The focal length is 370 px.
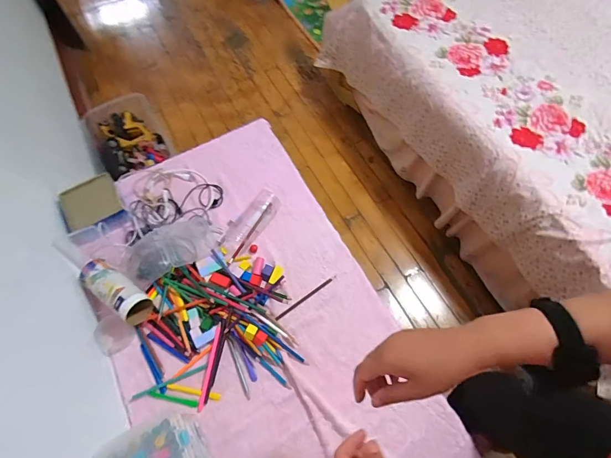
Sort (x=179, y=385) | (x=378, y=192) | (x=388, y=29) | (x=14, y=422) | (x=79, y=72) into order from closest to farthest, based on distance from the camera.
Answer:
(x=14, y=422) → (x=179, y=385) → (x=388, y=29) → (x=378, y=192) → (x=79, y=72)

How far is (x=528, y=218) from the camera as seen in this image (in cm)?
97.0

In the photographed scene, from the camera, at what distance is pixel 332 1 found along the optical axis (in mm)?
2028

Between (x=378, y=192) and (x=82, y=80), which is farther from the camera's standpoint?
(x=82, y=80)

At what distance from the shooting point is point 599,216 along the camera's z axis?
0.929 m

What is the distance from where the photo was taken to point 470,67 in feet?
3.873

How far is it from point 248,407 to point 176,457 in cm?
18.4

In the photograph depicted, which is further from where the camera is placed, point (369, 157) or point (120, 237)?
point (369, 157)

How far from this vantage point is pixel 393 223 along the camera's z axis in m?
1.408

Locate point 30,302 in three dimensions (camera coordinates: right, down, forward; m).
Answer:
(-0.527, 0.141, 0.705)

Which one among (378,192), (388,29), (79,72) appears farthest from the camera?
(79,72)

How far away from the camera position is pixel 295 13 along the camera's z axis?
1.953 metres

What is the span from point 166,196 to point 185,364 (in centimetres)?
38.5

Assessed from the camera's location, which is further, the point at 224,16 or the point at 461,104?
the point at 224,16

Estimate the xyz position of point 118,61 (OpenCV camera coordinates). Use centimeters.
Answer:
(-87.9, -78.8, 172.9)

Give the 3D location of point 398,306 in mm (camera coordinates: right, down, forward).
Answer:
(327, 273, 1292)

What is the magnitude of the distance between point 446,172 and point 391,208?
0.967ft

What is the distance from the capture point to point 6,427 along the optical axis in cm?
56.7

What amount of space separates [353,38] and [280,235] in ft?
2.931

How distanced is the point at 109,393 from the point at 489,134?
1.125 m

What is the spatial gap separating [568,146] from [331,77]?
97.4 cm

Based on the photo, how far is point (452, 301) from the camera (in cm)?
128.9

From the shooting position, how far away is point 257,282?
804mm
